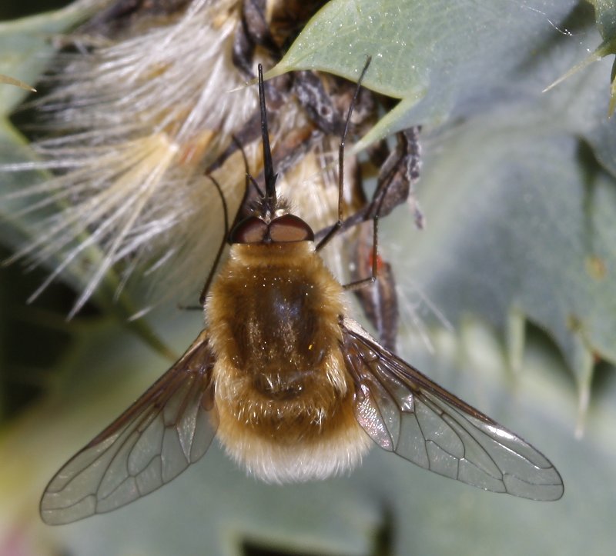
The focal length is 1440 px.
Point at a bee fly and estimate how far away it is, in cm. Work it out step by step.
Position in the image: (287, 387)
Edges: (95, 437), (557, 472)
Span in pixels = sqrt((557 - 95)**2 + (472 - 437)**2) = 463 px
Real span ~ 2.0 cm
Depth = focal length * real span / span in pixels = 1440 * 2.0 / 463 = 6.2 cm
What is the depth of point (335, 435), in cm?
6.2
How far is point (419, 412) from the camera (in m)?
0.063
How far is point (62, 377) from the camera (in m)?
0.084
